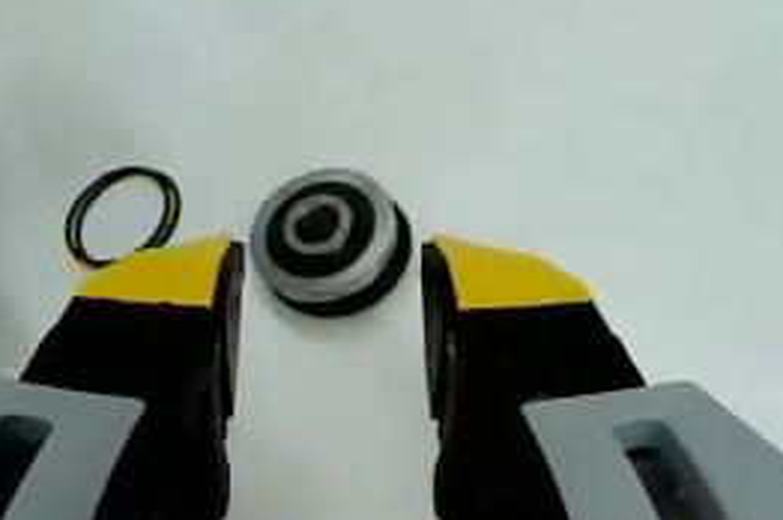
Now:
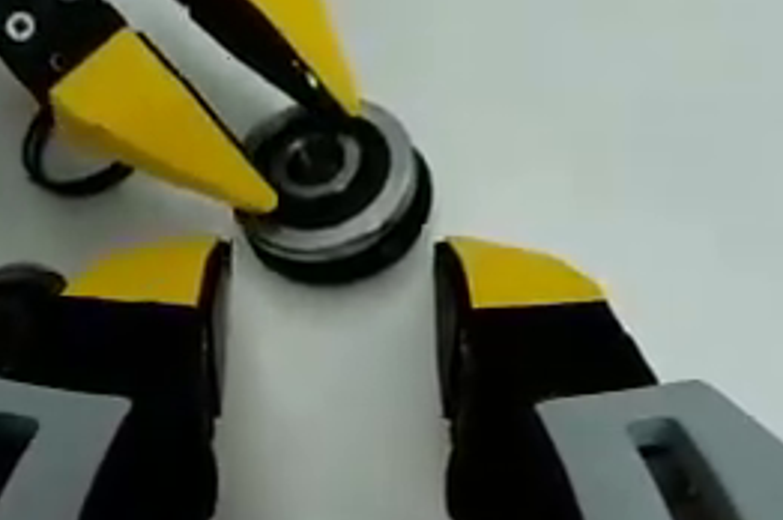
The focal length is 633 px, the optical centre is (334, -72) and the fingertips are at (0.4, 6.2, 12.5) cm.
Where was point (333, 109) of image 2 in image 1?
[326, 180]
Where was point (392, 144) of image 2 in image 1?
[375, 203]
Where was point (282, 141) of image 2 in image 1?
[290, 208]
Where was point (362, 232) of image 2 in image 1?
[356, 277]
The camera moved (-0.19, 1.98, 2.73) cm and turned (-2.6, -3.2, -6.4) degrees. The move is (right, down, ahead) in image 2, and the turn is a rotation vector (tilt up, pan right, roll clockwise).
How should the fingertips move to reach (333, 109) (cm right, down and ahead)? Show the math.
In image 1: (326, 180)
Lens distortion: too large to triangulate
Estimated depth ≈ 13.5 cm
Right of the camera = (x - centre x) * depth / focal length = (333 - 334) * 13.5 / 633 = 0.0 cm
Down from the camera = (y - centre y) * depth / focal length = (109 - (-72)) * 13.5 / 633 = 3.9 cm
Offset = (right, down, depth) - fingertips = (0.0, 3.9, 13.5) - (0.4, 6.2, 12.5) = (-0.4, -2.3, 1.0) cm
Would closing now pinch that exact spot? no
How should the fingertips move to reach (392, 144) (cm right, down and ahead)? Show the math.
In image 1: (375, 203)
Lens distortion: too large to triangulate
Estimated depth ≈ 13.1 cm
Right of the camera ≈ 1.3 cm
Down from the camera ≈ 4.7 cm
Offset = (right, down, depth) - fingertips = (1.3, 4.7, 13.1) - (0.4, 6.2, 12.5) = (0.9, -1.5, 0.6) cm
Would closing now pinch that exact spot? maybe
